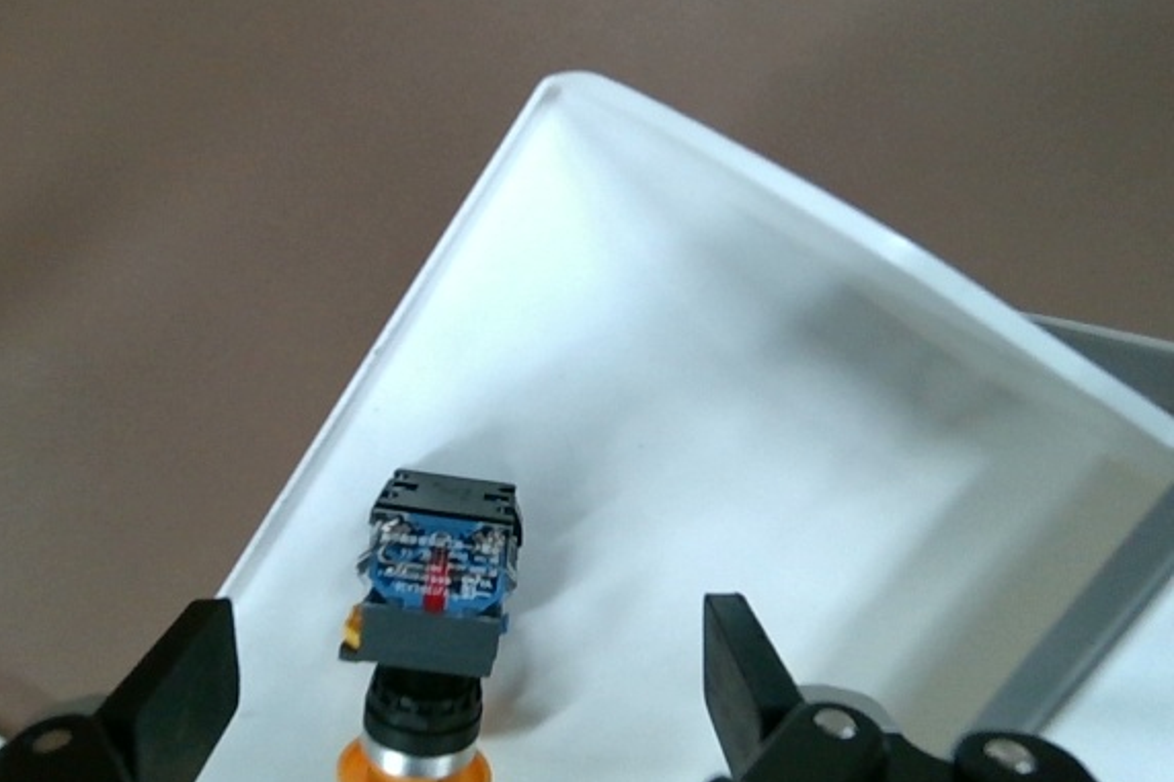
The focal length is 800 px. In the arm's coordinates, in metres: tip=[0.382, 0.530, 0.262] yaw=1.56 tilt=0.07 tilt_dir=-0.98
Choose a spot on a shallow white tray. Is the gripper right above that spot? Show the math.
Shallow white tray: pixel (729, 388)
Going straight down, the gripper lands at: (479, 563)
Error right in the picture ≈ 0.063 m
Error up in the picture ≈ 0.033 m
Picture right, in the arm's axes = (cos(yaw), sin(yaw)) = (cos(1.56), sin(1.56)) = (0.011, 1.000)
Picture up, in the arm's axes = (-sin(yaw), cos(yaw)) = (-1.000, 0.011)
Move = error right * picture right + error up * picture up = 0.063 * (0.011, 1.000) + 0.033 * (-1.000, 0.011) = (-0.032, 0.063) m
Goal = tip + move = (0.382, 0.530) + (-0.032, 0.063) = (0.350, 0.593) m
Distance to move = sqrt((-0.032)^2 + 0.063^2) = 0.071 m
Lined up (within 0.02 m)? 0.071 >= 0.02, so no
